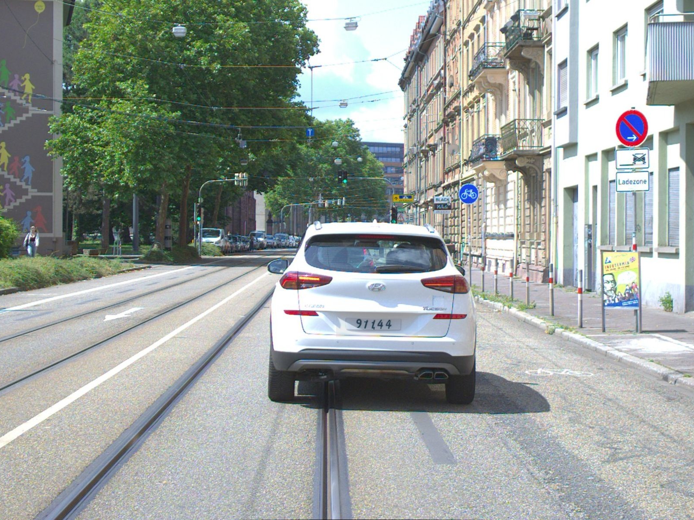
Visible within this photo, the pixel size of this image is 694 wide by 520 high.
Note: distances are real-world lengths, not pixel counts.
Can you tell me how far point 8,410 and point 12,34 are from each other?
2644 inches

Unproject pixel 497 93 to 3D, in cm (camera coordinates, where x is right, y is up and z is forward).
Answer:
(639, 701, 6299)

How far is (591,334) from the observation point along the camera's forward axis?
2299 centimetres

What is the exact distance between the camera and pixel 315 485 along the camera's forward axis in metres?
9.14

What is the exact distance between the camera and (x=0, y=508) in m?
8.03

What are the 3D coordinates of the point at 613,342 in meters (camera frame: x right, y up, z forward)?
(3.79, -1.17, 21.11)

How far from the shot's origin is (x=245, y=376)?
1581cm

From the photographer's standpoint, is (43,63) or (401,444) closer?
(401,444)

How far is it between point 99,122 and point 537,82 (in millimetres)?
30758

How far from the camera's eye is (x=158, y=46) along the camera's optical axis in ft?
236

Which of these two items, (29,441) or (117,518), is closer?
(117,518)

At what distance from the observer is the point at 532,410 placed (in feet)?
43.4

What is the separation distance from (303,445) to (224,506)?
8.22ft

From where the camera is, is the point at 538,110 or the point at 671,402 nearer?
the point at 671,402

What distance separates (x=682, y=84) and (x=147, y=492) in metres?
17.7

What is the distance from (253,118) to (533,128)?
2713 cm

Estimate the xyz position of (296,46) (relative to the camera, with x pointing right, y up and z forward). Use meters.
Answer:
(-2.57, 10.85, 76.03)

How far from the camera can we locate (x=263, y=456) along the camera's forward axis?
10055mm

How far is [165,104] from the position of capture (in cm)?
7026

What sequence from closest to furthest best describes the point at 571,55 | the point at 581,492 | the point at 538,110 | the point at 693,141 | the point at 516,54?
the point at 581,492
the point at 693,141
the point at 571,55
the point at 538,110
the point at 516,54

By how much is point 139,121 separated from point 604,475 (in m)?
62.4

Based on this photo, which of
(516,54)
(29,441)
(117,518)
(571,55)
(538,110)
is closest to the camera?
(117,518)

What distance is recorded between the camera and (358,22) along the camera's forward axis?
5133cm
